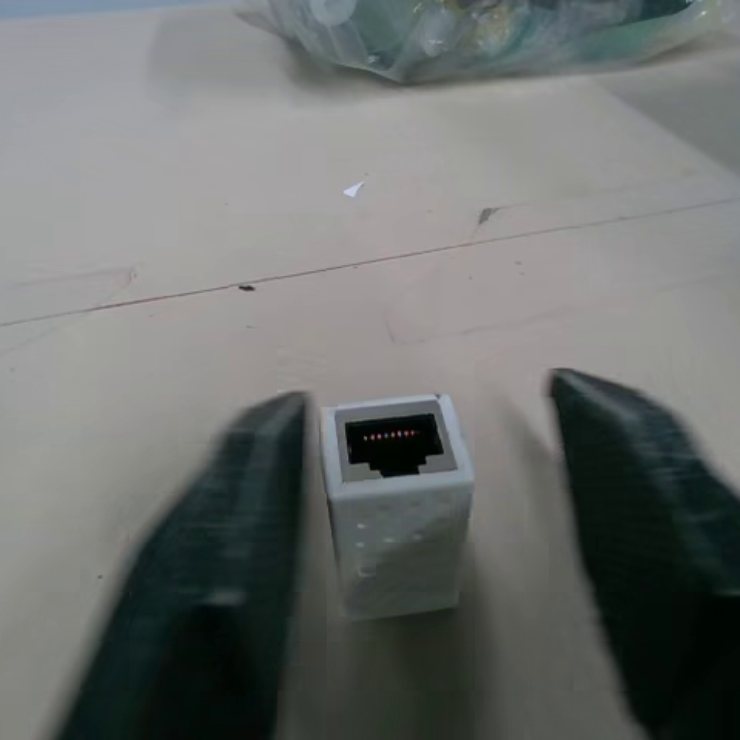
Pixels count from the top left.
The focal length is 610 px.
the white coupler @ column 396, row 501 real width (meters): 0.020
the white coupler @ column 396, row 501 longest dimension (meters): 0.034
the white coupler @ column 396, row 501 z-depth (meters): 0.082
